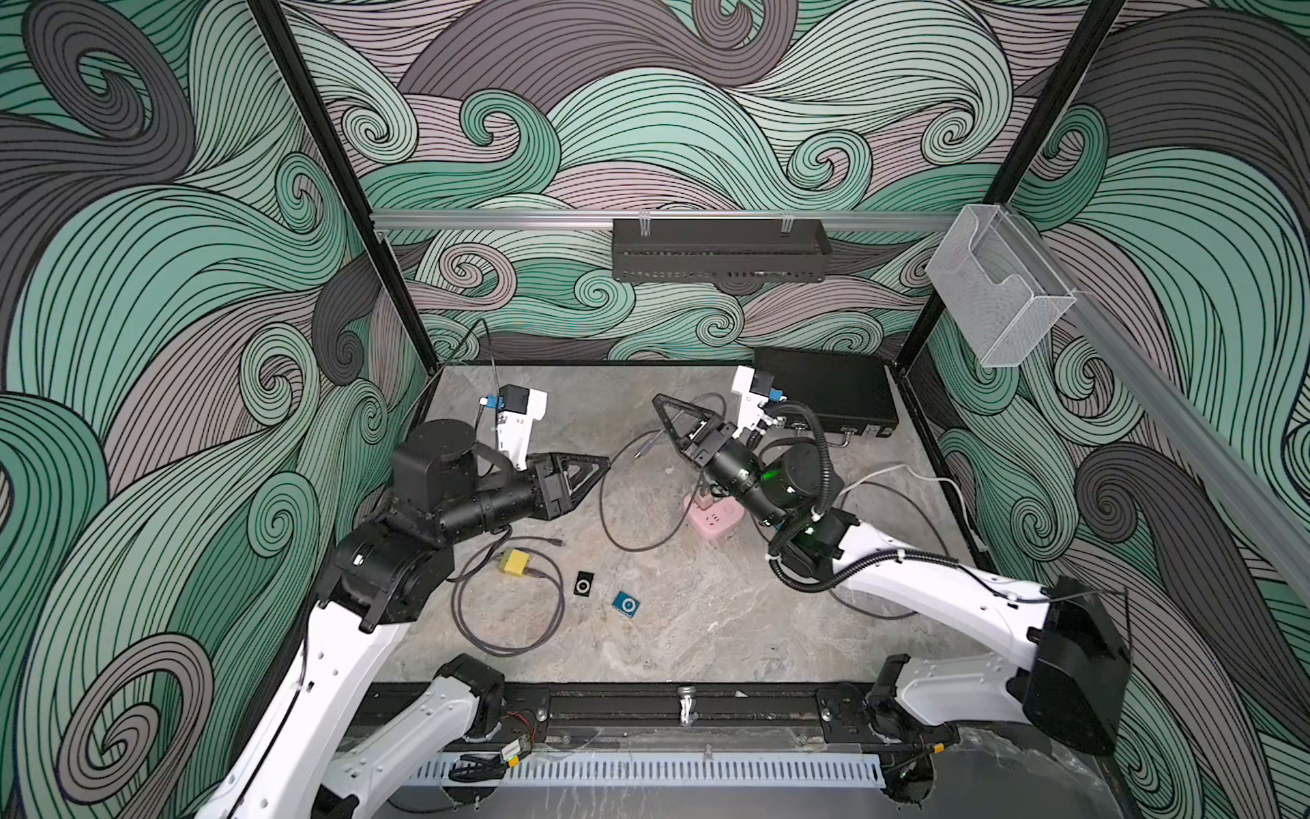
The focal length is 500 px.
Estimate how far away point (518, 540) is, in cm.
93.9
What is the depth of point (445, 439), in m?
0.443
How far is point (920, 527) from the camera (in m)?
0.959
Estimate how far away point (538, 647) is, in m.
0.815
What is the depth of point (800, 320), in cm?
119.6
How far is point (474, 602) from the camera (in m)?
0.865
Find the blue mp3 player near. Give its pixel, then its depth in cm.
(626, 603), 85.2 cm
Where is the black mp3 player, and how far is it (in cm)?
(583, 585), 87.3 cm
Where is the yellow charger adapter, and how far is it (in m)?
(511, 559), 0.894 m
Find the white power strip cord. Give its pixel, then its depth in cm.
(885, 469), 96.8 cm
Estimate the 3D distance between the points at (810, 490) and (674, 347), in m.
0.788
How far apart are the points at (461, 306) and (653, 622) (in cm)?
81.4
